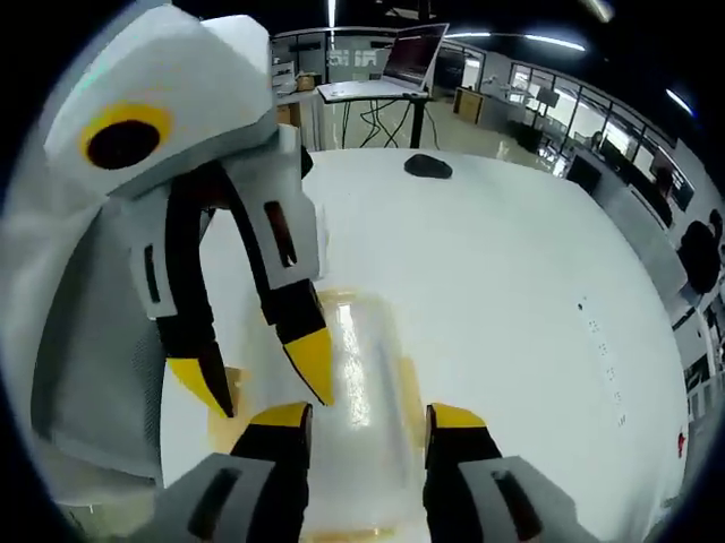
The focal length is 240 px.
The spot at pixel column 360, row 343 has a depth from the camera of 9 in.
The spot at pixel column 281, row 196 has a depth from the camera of 3 in.
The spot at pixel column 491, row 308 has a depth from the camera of 10 in.
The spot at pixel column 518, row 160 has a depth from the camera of 98 in.
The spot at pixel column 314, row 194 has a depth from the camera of 15 in.
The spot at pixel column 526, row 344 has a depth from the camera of 9 in.
